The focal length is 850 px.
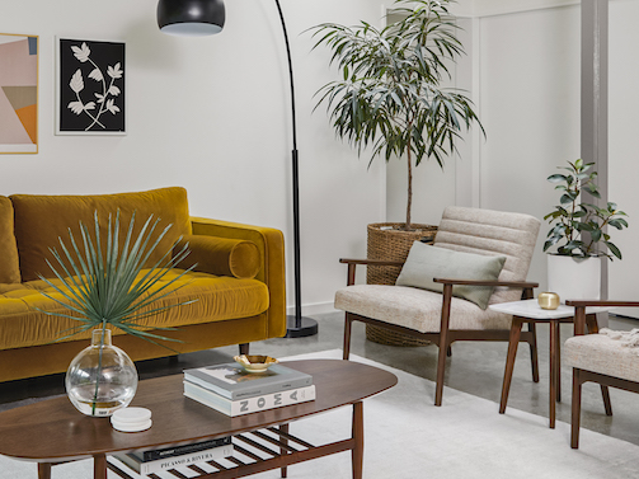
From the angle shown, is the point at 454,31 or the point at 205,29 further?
the point at 454,31

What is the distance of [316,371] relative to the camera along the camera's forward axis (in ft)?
9.51

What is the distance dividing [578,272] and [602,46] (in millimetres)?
1396

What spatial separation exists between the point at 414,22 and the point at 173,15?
1.66 metres

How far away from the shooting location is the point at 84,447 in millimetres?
2101

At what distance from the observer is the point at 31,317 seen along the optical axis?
11.6 ft

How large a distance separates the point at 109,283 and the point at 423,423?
1.78m

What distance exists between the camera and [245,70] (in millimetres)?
5422

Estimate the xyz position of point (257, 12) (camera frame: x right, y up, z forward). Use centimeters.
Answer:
(-40, 146, 544)

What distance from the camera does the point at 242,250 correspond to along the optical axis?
14.2ft

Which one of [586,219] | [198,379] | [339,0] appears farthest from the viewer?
[339,0]

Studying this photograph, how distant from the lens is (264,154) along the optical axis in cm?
556

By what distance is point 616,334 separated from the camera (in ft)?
11.2

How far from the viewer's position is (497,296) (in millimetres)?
4160

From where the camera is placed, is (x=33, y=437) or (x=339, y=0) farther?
(x=339, y=0)

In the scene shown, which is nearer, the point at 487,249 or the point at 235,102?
the point at 487,249

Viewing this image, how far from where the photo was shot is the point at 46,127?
4613 mm

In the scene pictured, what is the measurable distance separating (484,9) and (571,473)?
13.9 feet

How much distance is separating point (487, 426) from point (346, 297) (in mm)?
1028

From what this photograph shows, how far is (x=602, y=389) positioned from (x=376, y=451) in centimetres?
112

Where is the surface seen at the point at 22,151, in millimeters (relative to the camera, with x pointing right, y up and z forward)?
(-1634, 482, 4529)

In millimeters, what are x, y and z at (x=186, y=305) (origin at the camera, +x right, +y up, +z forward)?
(-629, -311, 3975)

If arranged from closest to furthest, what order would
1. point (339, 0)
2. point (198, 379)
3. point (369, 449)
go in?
point (198, 379), point (369, 449), point (339, 0)
